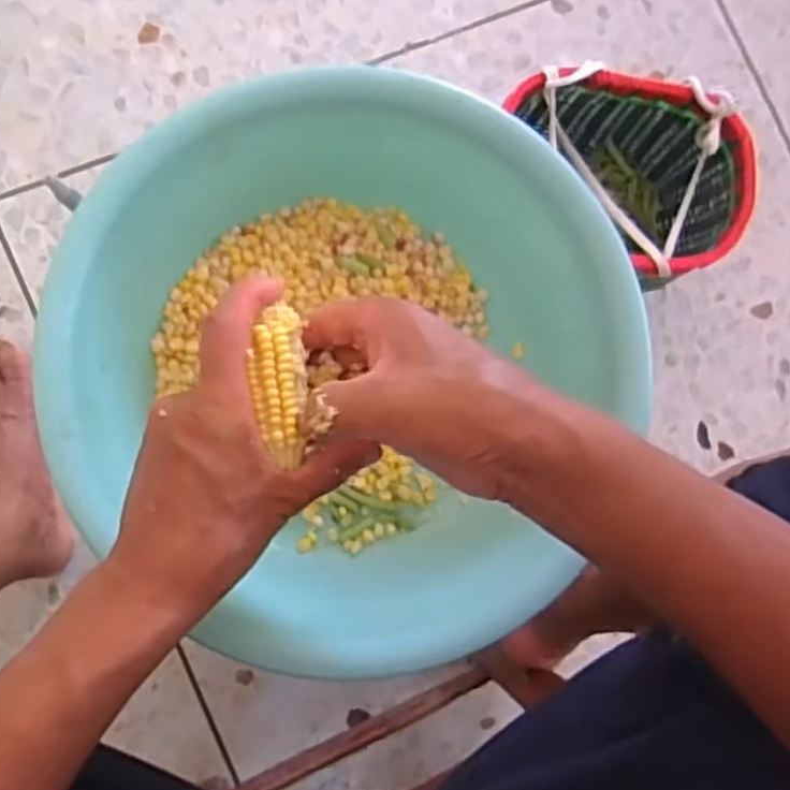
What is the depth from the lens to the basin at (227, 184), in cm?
48.1
